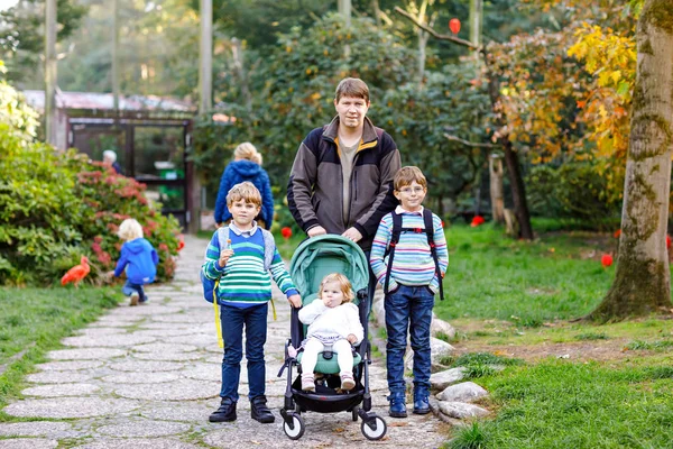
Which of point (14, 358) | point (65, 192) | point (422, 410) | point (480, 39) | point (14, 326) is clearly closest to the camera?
point (422, 410)

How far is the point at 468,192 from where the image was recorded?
21641 mm

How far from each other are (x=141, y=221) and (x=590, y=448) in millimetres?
9125

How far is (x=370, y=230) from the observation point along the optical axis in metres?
5.36

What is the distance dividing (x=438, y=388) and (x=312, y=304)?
4.09 feet

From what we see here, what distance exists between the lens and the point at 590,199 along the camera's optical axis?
15.7 m

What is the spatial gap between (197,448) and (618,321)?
4148 millimetres

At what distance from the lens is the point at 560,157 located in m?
19.3

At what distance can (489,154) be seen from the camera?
56.6ft

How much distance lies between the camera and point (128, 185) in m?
12.4

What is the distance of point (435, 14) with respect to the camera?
28.0 meters

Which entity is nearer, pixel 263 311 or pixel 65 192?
pixel 263 311

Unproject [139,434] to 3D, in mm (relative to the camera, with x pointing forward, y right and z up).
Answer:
(4875, -1066, -1139)

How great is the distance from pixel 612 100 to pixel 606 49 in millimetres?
1257

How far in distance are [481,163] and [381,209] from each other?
562 inches

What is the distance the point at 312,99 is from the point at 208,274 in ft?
43.7

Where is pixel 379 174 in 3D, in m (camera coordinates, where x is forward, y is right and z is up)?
(5.50, 0.26, 0.31)

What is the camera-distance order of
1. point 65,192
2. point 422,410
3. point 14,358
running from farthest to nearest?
point 65,192, point 14,358, point 422,410

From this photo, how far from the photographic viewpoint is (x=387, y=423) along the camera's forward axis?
16.6 feet

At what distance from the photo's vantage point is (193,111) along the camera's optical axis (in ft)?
69.9

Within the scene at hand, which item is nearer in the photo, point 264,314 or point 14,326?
point 264,314

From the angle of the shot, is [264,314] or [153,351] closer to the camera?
[264,314]

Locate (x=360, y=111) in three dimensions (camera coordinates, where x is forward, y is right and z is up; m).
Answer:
(5.31, 0.14, 0.66)
